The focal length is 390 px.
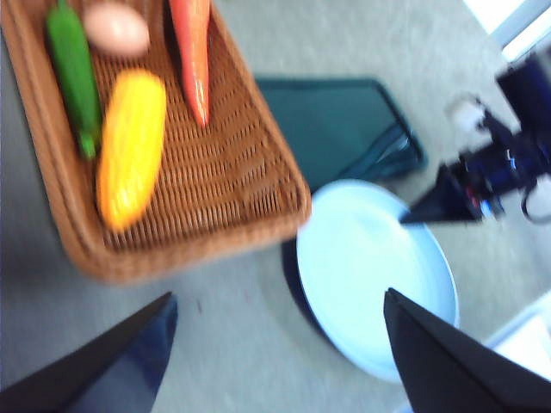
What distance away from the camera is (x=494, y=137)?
0.41 meters

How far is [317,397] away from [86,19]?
0.40 metres

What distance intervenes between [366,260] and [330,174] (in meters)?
0.11

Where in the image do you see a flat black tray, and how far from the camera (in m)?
[336,125], 0.520 m

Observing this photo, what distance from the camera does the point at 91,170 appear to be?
0.33 meters

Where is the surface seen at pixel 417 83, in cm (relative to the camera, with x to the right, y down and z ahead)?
(23.6, -21.7, 68.6)

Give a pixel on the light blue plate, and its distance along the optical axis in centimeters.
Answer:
[370,268], 42.7 centimeters

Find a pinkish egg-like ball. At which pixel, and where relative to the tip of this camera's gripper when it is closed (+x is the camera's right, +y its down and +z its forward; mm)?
(116,28), offset (-154, -194, 240)

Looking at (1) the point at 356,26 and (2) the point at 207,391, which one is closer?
(2) the point at 207,391

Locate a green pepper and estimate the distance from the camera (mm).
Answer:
[73,72], 332 mm

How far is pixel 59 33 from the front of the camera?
13.31 inches

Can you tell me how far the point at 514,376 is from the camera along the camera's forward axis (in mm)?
74

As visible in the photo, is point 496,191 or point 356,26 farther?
point 356,26

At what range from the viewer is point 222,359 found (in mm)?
315

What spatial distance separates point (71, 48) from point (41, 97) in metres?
0.08

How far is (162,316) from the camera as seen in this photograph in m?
0.11

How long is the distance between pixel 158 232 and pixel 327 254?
17.3cm

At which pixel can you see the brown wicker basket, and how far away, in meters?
(233,198), 0.381 meters

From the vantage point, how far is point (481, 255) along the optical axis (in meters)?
0.54

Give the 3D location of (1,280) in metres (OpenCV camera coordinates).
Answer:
(-0.195, 0.051, 0.273)

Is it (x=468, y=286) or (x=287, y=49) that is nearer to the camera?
(x=468, y=286)

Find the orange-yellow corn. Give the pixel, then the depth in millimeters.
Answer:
(130, 146), 301 millimeters

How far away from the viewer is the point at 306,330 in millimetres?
360
